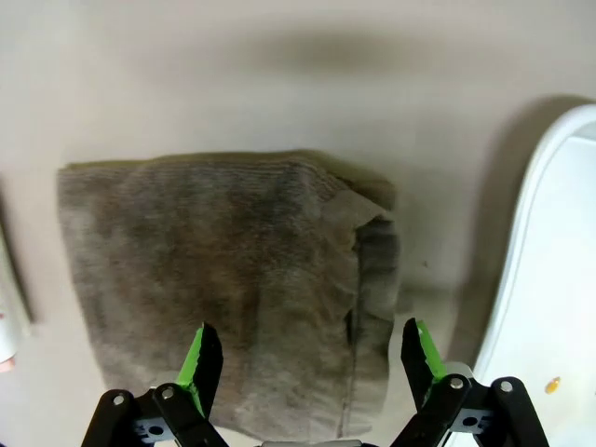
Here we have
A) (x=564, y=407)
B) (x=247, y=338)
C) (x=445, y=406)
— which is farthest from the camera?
(x=564, y=407)

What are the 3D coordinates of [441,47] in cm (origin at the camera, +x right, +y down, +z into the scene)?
(5.8, -7.4, 11.5)

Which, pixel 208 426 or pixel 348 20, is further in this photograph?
pixel 348 20

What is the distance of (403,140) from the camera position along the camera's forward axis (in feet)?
0.428

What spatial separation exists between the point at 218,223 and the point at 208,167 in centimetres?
2.4

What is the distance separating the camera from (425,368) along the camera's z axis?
0.097 meters

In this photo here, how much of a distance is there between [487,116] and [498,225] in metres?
0.050

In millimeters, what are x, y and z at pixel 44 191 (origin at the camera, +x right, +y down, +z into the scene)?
(-141, -22, 152)

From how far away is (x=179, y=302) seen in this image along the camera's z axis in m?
0.155

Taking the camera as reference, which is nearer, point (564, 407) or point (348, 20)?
point (348, 20)

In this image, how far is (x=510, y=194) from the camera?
13.3 centimetres

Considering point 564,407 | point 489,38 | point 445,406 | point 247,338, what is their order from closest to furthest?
point 445,406 → point 489,38 → point 247,338 → point 564,407

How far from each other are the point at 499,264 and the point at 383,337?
68 mm

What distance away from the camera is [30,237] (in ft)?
0.535

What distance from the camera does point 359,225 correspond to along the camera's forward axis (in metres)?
0.114

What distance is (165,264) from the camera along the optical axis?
14.9 cm

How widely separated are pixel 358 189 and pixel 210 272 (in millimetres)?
74

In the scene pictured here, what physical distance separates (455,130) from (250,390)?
0.164 meters

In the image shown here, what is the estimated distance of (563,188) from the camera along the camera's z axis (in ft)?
0.413

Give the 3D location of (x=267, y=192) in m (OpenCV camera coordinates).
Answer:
(-0.012, -0.015, 0.130)

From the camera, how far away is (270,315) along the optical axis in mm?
151

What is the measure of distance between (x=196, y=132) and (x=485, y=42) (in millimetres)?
129

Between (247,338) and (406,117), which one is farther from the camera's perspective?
(247,338)
